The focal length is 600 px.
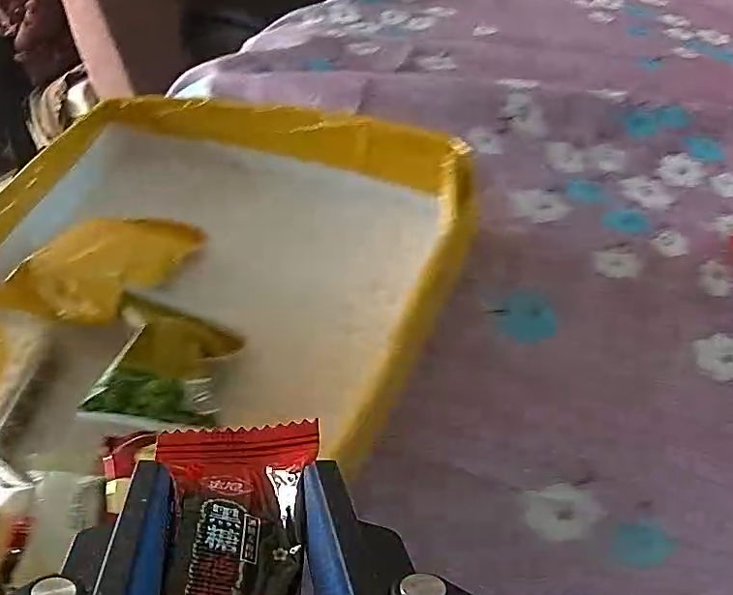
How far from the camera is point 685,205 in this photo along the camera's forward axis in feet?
0.873

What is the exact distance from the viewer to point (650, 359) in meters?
0.217

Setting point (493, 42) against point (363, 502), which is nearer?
point (363, 502)

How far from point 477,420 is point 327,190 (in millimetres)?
140

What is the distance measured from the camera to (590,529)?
0.583ft

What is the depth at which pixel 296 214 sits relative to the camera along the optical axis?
28.8cm

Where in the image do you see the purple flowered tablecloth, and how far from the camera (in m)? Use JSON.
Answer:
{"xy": [653, 434], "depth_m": 0.196}

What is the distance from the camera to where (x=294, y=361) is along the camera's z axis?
233mm

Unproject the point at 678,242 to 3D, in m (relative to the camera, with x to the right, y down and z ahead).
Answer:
(0.148, -0.026, 0.253)

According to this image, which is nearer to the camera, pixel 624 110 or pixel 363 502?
pixel 363 502

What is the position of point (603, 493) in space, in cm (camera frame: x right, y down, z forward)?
(8.4, 6.4, 18.5)

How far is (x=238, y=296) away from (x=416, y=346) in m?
0.089

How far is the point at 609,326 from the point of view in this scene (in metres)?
0.230

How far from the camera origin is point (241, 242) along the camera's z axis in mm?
280

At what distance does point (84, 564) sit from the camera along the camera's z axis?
3.13 inches

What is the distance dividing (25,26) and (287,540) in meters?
1.832

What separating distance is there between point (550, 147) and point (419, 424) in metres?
0.171
